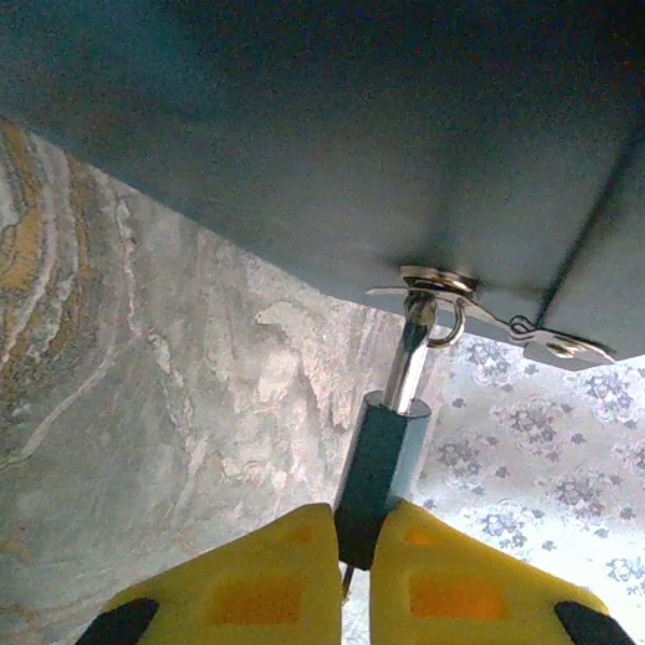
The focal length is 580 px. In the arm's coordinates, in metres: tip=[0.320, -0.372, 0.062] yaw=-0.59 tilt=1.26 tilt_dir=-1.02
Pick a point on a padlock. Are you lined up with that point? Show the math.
Padlock: pixel (383, 464)
Spot straight below the gripper: (131, 461)
Offset right in the picture ≈ 0.008 m
Offset up in the picture ≈ 0.013 m
Picture right, in the arm's axes = (cos(yaw), sin(yaw)) = (cos(-0.59), sin(-0.59)) = (0.831, -0.556)
Picture up, in the arm's axes = (-sin(yaw), cos(yaw)) = (0.556, 0.831)
Move = offset right × picture right + offset up × picture up = 0.008 × (0.831, -0.556) + 0.013 × (0.556, 0.831) = (0.014, 0.006) m
Target = tip + move = (0.320, -0.372) + (0.014, 0.006) = (0.334, -0.366) m
Length of the move = √(0.014² + 0.006²) = 0.015 m
Lined up (within 0.02 m)? 0.015 < 0.02, so yes
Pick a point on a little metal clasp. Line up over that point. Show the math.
Little metal clasp: pixel (435, 283)
Spot straight below the gripper: (131, 461)
Offset right in the picture ≈ 0.029 m
Offset up in the picture ≈ 0.032 m
Picture right, in the arm's axes = (cos(yaw), sin(yaw)) = (cos(-0.59), sin(-0.59)) = (0.831, -0.556)
Picture up, in the arm's axes = (-sin(yaw), cos(yaw)) = (0.556, 0.831)
Move = offset right × picture right + offset up × picture up = 0.029 × (0.831, -0.556) + 0.032 × (0.556, 0.831) = (0.042, 0.010) m
Target = tip + move = (0.320, -0.372) + (0.042, 0.010) = (0.362, -0.362) m
Length of the move = √(0.042² + 0.010²) = 0.043 m
Lined up before moving (within 0.02 m)? 0.043 ≥ 0.02, so no
